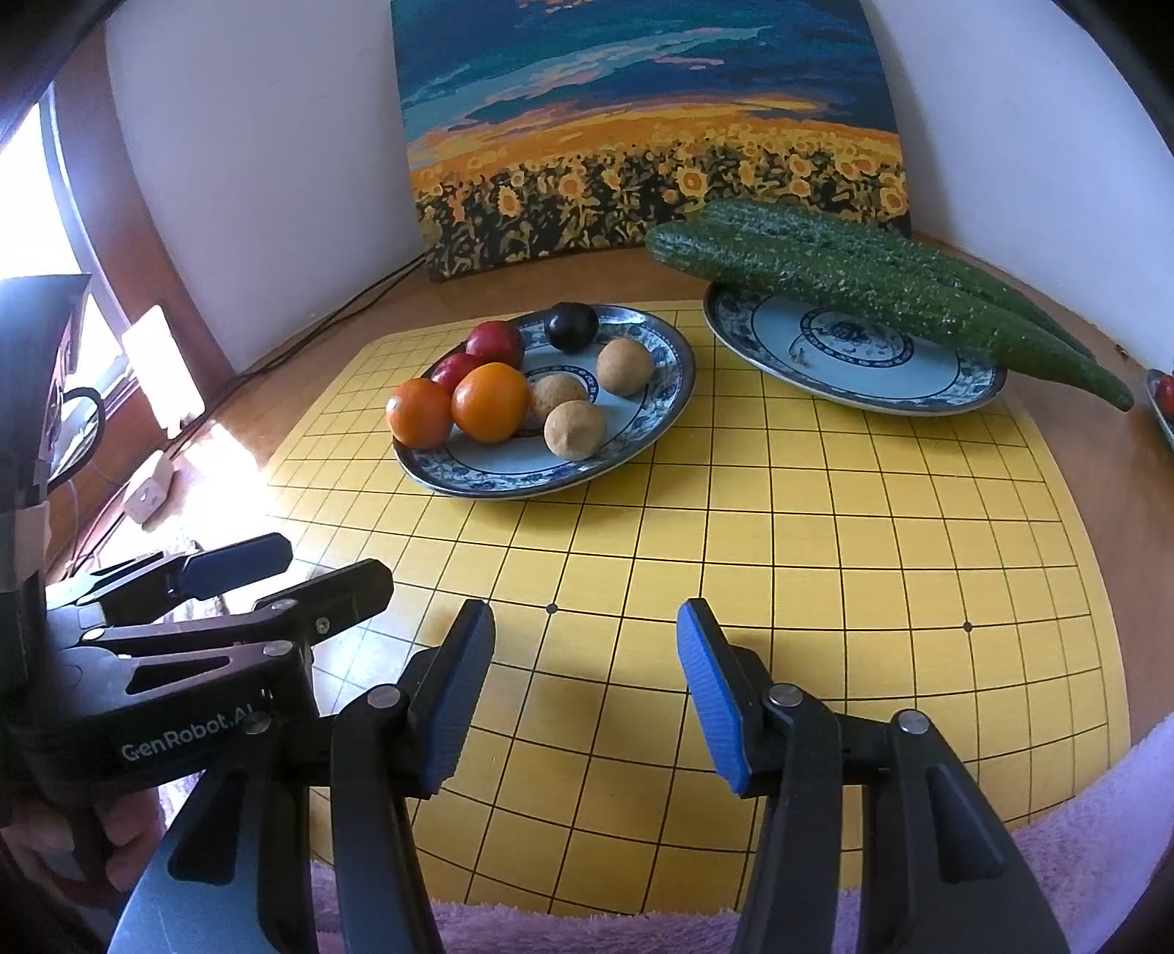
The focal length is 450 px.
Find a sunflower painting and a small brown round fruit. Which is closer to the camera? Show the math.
Sunflower painting: at (560, 124), depth ≈ 31.3 cm
Small brown round fruit: at (577, 425), depth ≈ 16.6 cm
Comparison: 16.6 < 31.3
Closer to the camera: small brown round fruit
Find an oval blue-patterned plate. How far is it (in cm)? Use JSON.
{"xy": [462, 468], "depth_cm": 19.3}
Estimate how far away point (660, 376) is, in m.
0.205
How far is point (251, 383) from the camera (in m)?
0.392
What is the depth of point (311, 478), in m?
0.225
